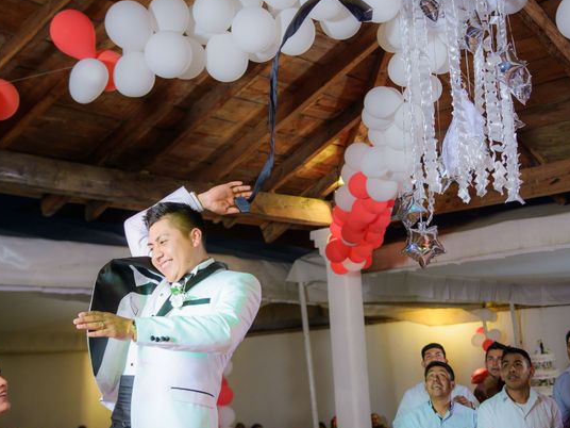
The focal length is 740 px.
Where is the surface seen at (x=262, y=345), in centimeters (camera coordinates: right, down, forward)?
(-29, 166, 939)

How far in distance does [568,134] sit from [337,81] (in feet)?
5.23

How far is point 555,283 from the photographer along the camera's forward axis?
728 cm

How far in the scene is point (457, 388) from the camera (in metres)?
4.18

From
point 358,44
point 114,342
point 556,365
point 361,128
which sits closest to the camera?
point 114,342

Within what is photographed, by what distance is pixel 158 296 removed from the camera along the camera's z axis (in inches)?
82.4

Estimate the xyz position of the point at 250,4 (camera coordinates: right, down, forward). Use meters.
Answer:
(-0.13, -0.78, 2.75)

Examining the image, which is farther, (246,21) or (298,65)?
(298,65)

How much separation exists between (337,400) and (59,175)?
2.40 m

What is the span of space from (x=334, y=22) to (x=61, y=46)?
3.36 feet

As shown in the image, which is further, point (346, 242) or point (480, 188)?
point (346, 242)

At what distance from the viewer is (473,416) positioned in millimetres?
3853

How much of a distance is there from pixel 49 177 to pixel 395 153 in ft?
6.06

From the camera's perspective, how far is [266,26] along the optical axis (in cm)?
261

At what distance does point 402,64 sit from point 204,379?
1736 mm

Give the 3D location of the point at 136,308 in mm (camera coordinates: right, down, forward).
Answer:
(-438, 278, 2185)

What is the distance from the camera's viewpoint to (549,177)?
4.56 meters

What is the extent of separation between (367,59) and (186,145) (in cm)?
124

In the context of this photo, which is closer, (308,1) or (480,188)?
(308,1)

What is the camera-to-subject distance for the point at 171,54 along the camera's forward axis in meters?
2.64

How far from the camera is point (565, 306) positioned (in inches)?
306

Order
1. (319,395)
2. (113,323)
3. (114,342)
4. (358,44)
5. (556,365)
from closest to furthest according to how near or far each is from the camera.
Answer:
(113,323) → (114,342) → (358,44) → (556,365) → (319,395)

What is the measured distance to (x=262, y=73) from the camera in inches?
161
